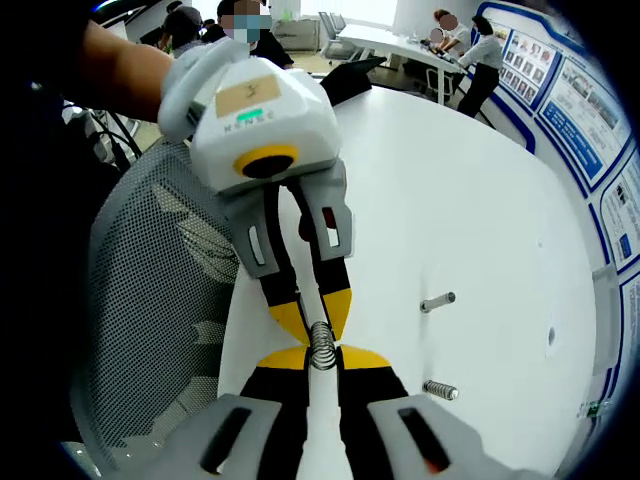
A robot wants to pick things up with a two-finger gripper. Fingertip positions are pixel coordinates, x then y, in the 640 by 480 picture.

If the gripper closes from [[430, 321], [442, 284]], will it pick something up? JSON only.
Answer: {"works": true}

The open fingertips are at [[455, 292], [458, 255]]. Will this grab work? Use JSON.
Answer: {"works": false, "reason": "misses"}

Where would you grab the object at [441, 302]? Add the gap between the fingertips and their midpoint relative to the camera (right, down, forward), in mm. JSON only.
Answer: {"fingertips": [[428, 312], [444, 293]], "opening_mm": 32, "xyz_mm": [127, 62, 209]}

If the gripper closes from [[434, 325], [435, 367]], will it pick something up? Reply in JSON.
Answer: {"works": false, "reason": "misses"}

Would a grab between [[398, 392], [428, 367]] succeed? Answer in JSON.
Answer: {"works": false, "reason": "misses"}

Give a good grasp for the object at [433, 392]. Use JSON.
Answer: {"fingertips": [[437, 408], [439, 369]]}

